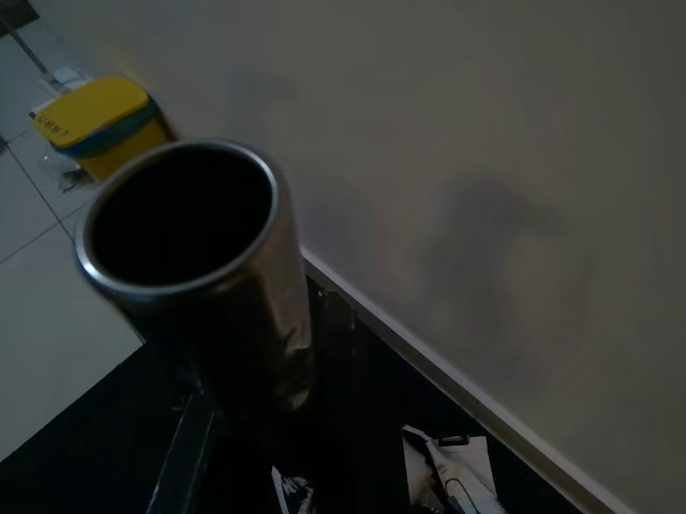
### Estimate the camera's range to pixel (50,136). No need to be exact.
I'd say 94 cm.

### Can you tell me whether pixel (510,467) or pixel (471,95) is closer to the camera?
It's pixel (471,95).

### Based on this photo, what's the distance between pixel (50,136) and pixel (471,95)? No need to be exact.
Around 97 cm.

### What depth does the camera see pixel (509,405) at? No need to be exact.
Somewhere near 60 cm.

### What's the depth to pixel (473,481)? No need to be exact.
Roughly 59 cm from the viewpoint.

### what is distance of pixel (90,148) to the camera
No need to be exact.
It's 95 cm away.

### What's the as-the-crow-flies distance from pixel (510,467) to pixel (509,405)? No need to be exact.
It's about 8 cm.

